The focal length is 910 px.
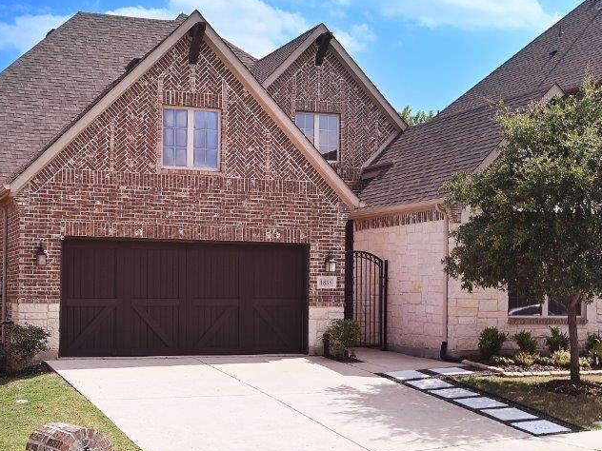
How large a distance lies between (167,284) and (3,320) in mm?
3246

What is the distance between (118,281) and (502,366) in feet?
24.6

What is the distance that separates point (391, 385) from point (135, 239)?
5794mm

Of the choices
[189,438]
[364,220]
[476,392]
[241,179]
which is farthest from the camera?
[364,220]

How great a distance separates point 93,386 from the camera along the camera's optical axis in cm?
1406

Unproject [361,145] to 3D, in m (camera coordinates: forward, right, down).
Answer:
(24.87, 1.66, -2.21)

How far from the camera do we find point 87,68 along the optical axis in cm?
2352

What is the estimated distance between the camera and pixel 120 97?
17.3 meters

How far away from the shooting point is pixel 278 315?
1889cm

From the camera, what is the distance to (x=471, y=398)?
14.4 meters

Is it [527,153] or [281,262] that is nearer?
[527,153]

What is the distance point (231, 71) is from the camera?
1825 centimetres

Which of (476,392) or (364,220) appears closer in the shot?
(476,392)

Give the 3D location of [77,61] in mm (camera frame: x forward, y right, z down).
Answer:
(23605, -5851, -4304)

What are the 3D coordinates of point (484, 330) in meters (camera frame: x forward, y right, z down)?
(17.83, 3.59, 2.06)

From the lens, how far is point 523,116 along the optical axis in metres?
15.1

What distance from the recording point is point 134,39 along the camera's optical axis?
24.8 m

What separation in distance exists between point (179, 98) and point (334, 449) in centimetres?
900

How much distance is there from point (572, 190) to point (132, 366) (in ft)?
26.8

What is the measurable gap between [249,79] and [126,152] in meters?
2.88

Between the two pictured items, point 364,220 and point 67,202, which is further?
point 364,220

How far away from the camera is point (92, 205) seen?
17108mm

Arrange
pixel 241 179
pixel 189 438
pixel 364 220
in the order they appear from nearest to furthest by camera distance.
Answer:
1. pixel 189 438
2. pixel 241 179
3. pixel 364 220
